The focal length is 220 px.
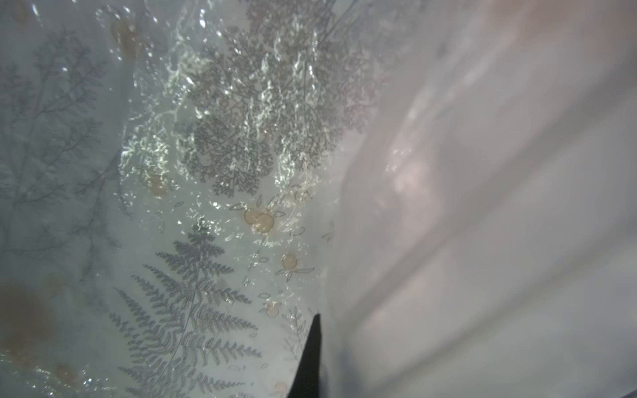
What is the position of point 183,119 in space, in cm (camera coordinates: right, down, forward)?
(-6.5, -3.5, 10.7)

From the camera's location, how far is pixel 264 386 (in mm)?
148

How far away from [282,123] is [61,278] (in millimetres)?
176

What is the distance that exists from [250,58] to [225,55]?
0.44 inches

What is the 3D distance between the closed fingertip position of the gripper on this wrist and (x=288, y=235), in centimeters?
4.2

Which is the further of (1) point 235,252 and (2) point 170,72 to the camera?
(1) point 235,252

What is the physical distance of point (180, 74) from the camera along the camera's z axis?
0.332 feet

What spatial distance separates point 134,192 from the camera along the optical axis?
12.1 centimetres

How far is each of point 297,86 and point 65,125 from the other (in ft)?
0.403

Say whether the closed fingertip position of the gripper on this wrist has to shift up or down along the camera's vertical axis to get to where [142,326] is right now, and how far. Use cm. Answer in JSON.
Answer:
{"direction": "down", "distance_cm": 2.9}

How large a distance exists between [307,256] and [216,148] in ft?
0.224

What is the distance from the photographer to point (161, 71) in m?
0.102

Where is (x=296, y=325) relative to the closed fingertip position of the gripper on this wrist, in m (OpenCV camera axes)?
(-0.014, 0.020, 0.036)

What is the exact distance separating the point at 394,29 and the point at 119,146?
0.140m

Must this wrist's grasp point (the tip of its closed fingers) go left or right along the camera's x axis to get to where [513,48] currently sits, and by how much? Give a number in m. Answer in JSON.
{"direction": "right", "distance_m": 0.075}

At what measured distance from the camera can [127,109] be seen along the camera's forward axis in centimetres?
10.9

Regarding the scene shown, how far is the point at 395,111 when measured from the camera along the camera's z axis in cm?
9.7

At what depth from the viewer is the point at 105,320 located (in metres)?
0.149

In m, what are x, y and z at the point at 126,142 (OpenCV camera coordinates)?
(-0.099, -0.026, 0.113)

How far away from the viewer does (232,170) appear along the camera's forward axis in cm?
11.1

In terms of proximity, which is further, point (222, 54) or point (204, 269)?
point (204, 269)

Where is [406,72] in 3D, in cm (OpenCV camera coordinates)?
(3.5, -4.8, 9.1)

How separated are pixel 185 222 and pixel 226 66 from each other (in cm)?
7.8

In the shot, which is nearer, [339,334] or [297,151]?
[297,151]

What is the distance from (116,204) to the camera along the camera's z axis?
4.87 inches
